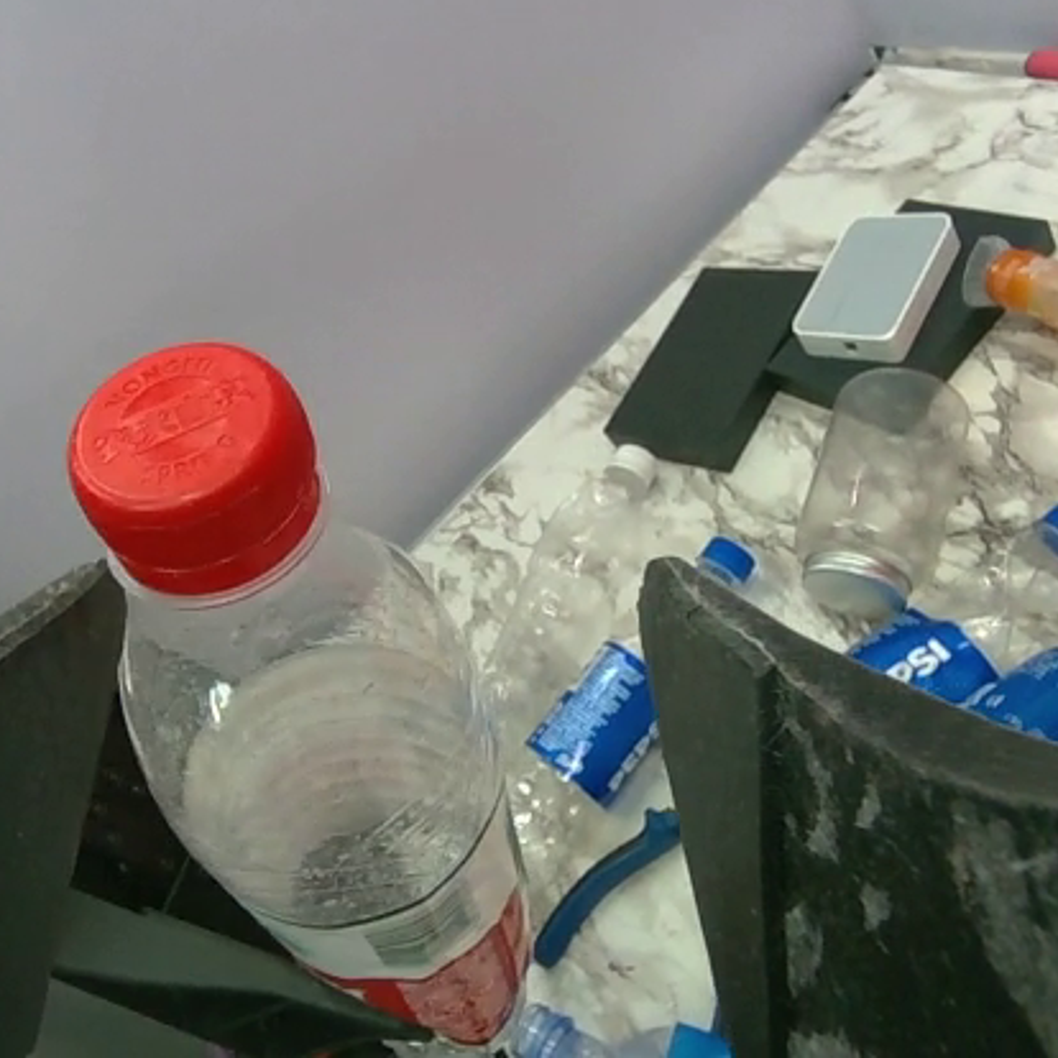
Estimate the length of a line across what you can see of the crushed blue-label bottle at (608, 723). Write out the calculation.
True size ~ 5.3 cm
Edges: (568, 691), (644, 751)
Size in the image = sqrt((644 - 568)**2 + (751 - 691)**2) = 97 px
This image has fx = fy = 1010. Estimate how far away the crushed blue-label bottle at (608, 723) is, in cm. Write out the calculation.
Distance from the camera = focal length * true size / size in the image = 1010 * 5.3 / 97 = 55.2 cm
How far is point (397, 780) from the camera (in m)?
0.17
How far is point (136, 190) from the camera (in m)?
0.67
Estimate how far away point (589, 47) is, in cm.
76.4
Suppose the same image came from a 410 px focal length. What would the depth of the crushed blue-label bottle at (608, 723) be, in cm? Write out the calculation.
Distance from the camera = focal length * true size / size in the image = 410 * 5.3 / 97 = 22.4 cm
